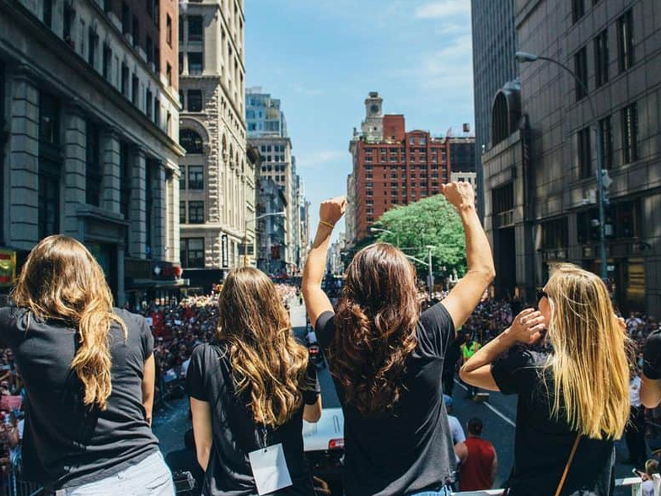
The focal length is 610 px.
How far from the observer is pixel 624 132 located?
2833 centimetres

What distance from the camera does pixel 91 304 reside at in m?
2.89

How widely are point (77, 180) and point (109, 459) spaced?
28758 millimetres

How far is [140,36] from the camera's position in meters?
40.3

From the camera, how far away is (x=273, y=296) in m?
2.97

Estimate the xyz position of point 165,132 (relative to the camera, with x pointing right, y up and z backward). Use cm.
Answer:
(-1203, 844, -4574)

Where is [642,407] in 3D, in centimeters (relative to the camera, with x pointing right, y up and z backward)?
(524, -269, -985)

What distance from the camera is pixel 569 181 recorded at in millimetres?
34132

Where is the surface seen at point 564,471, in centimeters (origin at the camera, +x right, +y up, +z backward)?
(105, -100, -266)

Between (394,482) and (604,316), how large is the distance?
120 centimetres

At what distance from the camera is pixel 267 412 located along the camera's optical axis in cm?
270

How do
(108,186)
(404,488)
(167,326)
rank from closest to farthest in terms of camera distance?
(404,488) → (167,326) → (108,186)

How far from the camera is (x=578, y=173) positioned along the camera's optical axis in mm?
33090

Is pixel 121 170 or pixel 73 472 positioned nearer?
pixel 73 472

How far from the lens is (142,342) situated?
305 centimetres

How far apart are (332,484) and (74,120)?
1039 inches

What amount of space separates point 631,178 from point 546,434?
2823cm

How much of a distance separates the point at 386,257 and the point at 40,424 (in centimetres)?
173

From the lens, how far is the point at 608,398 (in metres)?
2.64

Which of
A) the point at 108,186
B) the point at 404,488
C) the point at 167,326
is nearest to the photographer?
the point at 404,488

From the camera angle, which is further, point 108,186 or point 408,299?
point 108,186

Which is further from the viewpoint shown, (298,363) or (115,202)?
(115,202)

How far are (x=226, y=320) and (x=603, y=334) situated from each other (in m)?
1.75
